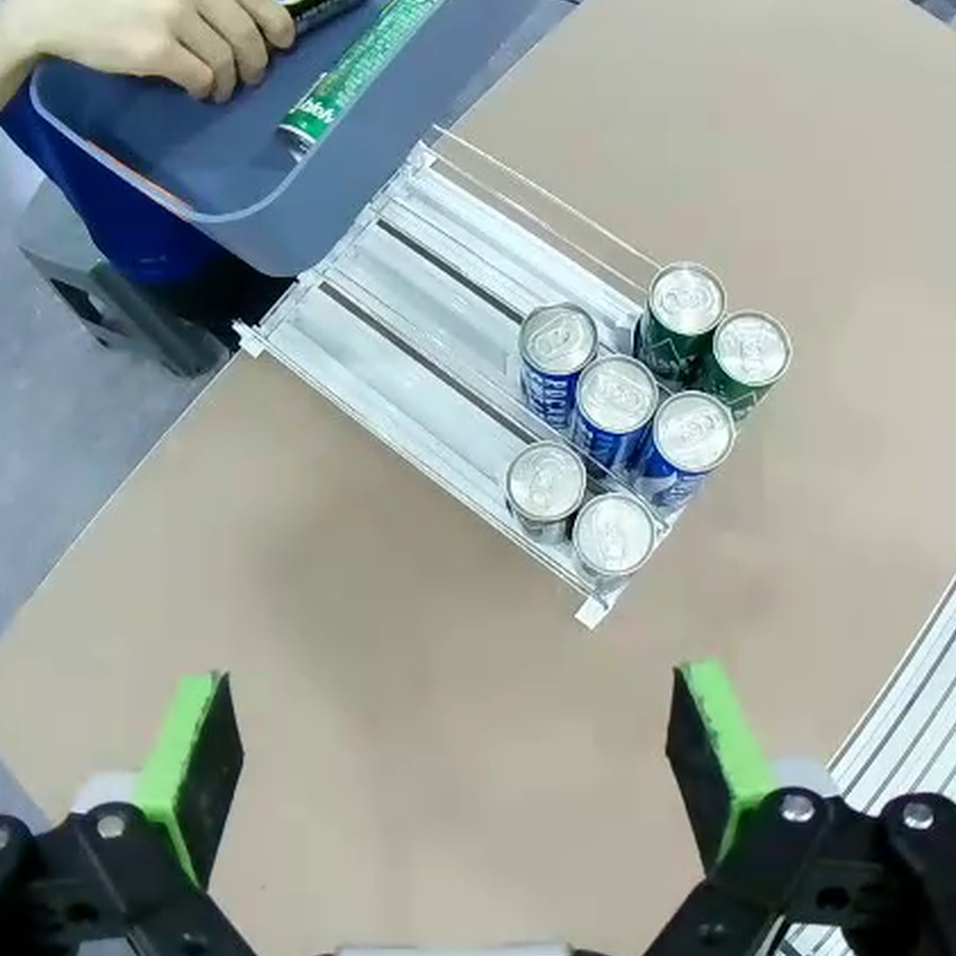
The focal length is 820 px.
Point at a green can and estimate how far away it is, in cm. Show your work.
Pixel: (682, 309)
Edges: (646, 307), (712, 336)
Size in pixels = √((712 - 646)² + (336 - 307)²) = 72 px
Physical size ≈ 4.7 cm
Distance = focal length · physical size / size in pixels = 820 · 4.7 / 72 = 53.5 cm
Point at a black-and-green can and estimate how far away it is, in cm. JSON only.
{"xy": [748, 355], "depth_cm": 50.2}
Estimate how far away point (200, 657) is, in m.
0.63
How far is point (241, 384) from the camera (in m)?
0.69
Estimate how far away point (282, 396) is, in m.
0.68
